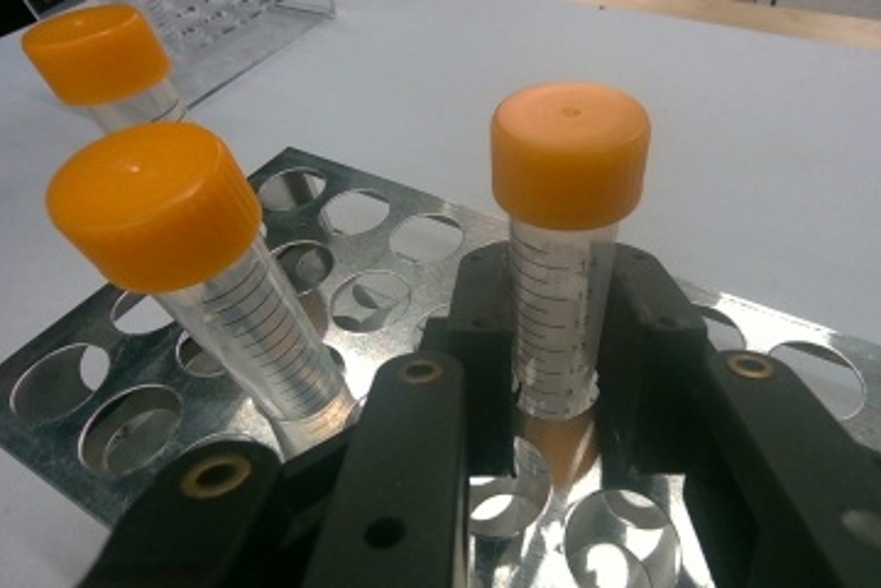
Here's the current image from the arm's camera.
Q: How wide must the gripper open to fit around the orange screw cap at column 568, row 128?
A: 1.8cm
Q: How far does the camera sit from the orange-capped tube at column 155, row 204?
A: 6.0cm
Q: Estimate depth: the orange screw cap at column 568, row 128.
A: 6.0cm
